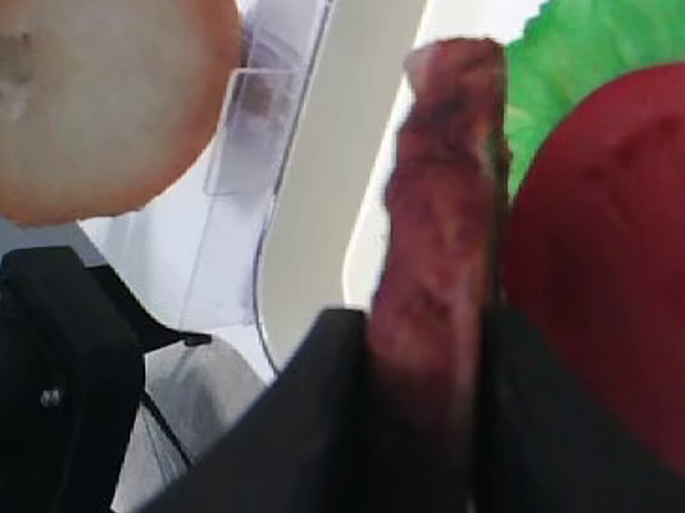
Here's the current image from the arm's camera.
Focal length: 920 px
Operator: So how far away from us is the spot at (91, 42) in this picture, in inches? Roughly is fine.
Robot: Its depth is about 10 in.
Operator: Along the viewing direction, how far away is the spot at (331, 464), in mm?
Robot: It's about 86 mm away.
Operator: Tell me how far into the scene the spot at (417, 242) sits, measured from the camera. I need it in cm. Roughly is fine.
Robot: Its depth is about 11 cm.
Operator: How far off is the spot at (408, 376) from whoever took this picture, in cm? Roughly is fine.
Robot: Its depth is about 10 cm.
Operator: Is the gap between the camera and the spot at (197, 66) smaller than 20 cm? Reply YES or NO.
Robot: NO
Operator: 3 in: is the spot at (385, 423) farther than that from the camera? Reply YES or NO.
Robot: YES
